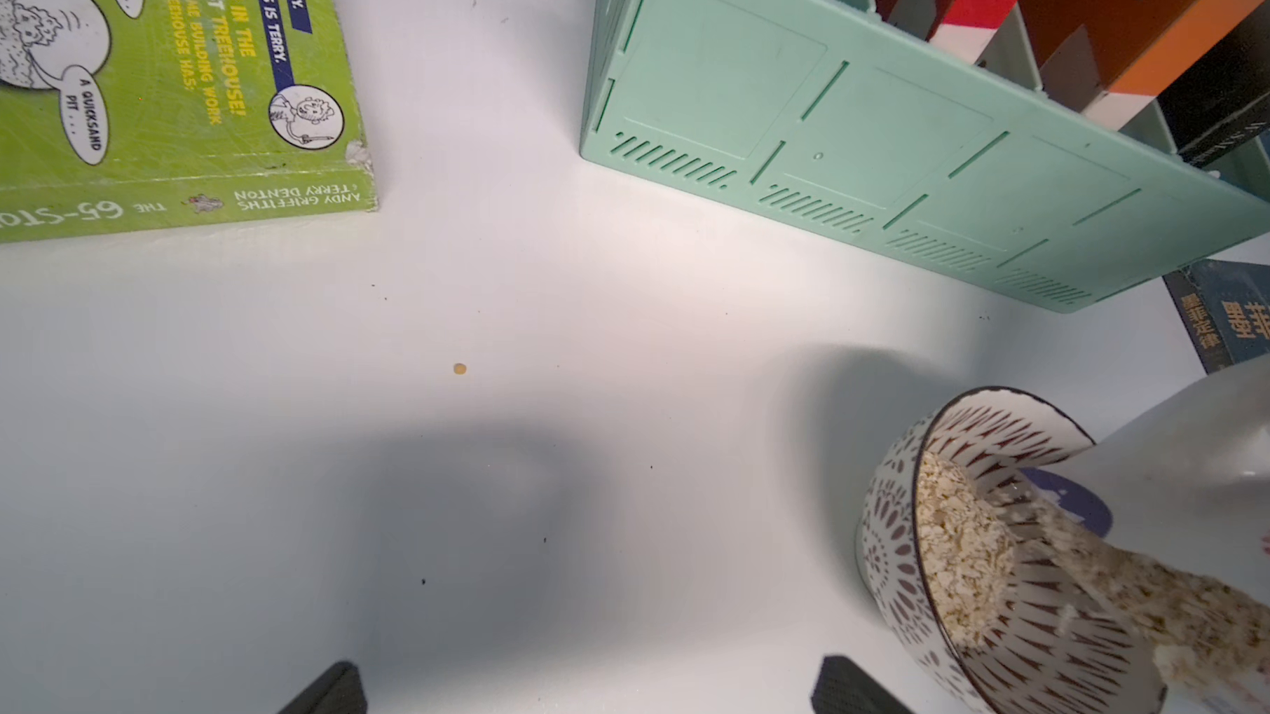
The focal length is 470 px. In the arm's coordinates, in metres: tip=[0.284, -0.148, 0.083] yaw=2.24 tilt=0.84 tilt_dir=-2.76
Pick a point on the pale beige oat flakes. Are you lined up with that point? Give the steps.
Pale beige oat flakes: pixel (959, 538)
Spot straight below the gripper: (526, 627)
Error right in the picture ≈ 0.179 m
Error up in the picture ≈ 0.028 m
Picture right, in the arm's axes = (cos(yaw), sin(yaw)) = (cos(2.24), sin(2.24)) = (-0.620, 0.784)
Picture up, in the arm's axes = (-sin(yaw), cos(yaw)) = (-0.784, -0.620)
Move = error right * picture right + error up * picture up = 0.179 * (-0.620, 0.784) + 0.028 * (-0.784, -0.620) = (-0.133, 0.123) m
Goal = tip + move = (0.284, -0.148) + (-0.133, 0.123) = (0.151, -0.025) m
Distance to move = sqrt((-0.133)^2 + 0.123^2) = 0.181 m
Lined up (within 0.02 m)? 0.181 >= 0.02, so no
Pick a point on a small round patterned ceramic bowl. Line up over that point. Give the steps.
Small round patterned ceramic bowl: pixel (885, 553)
Spot straight below the gripper: (526, 627)
Error right in the picture ≈ 0.121 m
Error up in the picture ≈ 0.022 m
Picture right, in the arm's axes = (cos(yaw), sin(yaw)) = (cos(2.24), sin(2.24)) = (-0.620, 0.784)
Picture up, in the arm's axes = (-sin(yaw), cos(yaw)) = (-0.784, -0.620)
Move = error right * picture right + error up * picture up = 0.121 * (-0.620, 0.784) + 0.022 * (-0.784, -0.620) = (-0.092, 0.081) m
Goal = tip + move = (0.284, -0.148) + (-0.092, 0.081) = (0.192, -0.067) m
Distance to move = sqrt((-0.092)^2 + 0.081^2) = 0.123 m
Already lined up (within 0.02 m)? 0.123 >= 0.02, so no
